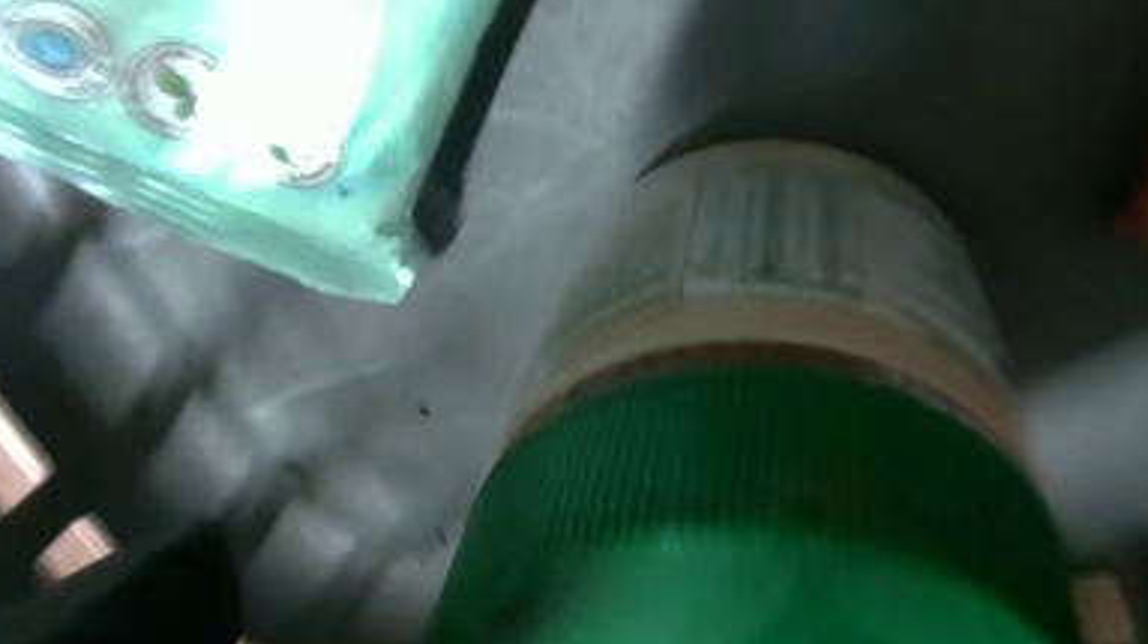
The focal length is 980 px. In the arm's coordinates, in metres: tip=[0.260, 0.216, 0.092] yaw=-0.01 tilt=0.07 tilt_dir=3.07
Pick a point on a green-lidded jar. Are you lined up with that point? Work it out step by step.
Green-lidded jar: pixel (759, 585)
Where the gripper would land: (718, 249)
Error right in the picture ≈ 0.008 m
Error up in the picture ≈ 0.014 m (measured parallel to the ground, though from here the point appears below the landing spot)
Picture right, in the arm's axes = (cos(yaw), sin(yaw)) = (cos(-0.01), sin(-0.01)) = (1.000, -0.010)
Picture up, in the arm's axes = (-sin(yaw), cos(yaw)) = (0.010, 1.000)
Move = error right · picture right + error up · picture up = 0.008 · (1.000, -0.010) + 0.014 · (0.010, 1.000) = (0.008, 0.014) m
New position = tip + move = (0.260, 0.216) + (0.008, 0.014) = (0.268, 0.230) m
Distance to move = √(0.008² + 0.014²) = 0.016 m
Lined up (within 0.02 m)? 0.016 < 0.02, so yes
